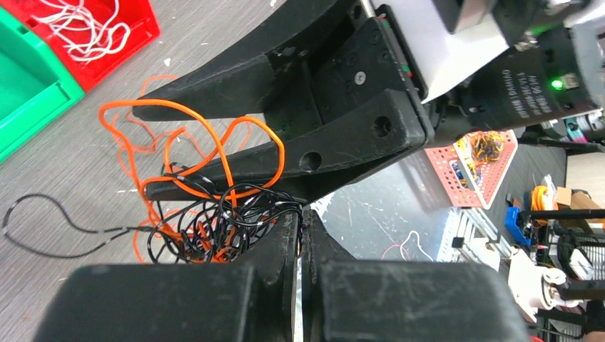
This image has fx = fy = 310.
Give me the direct distance from the spot at pixel (376, 110) to the spot at pixel (18, 45). Report lengths in centimetres.

Approx. 34.6 cm.

Estimate the distance that separates the spot at pixel (339, 88) and the spot at pixel (30, 81). Report lengths in centimetres.

Approx. 35.8 cm.

I'd like to know the distance between the spot at pixel (45, 157) and the spot at pixel (544, 231). Report lengths in centimetres.

Approx. 424.0 cm.

How far away from the viewer does the spot at pixel (544, 231) sit, in centimetres?

Approx. 333.3 cm.

Where along the depth axis is the spot at pixel (30, 81), counting from the camera, in centimetres?

Approx. 32.3 cm.

Could you check which is nearer to the camera, the spot at pixel (339, 88) or the spot at pixel (376, 110)?

The spot at pixel (376, 110).

Seen from the camera, which is farther off, the spot at pixel (18, 45) or the spot at pixel (45, 157)?

The spot at pixel (45, 157).

the depth at the spot at pixel (246, 258), in centimetres?

Approx. 8.3 cm.

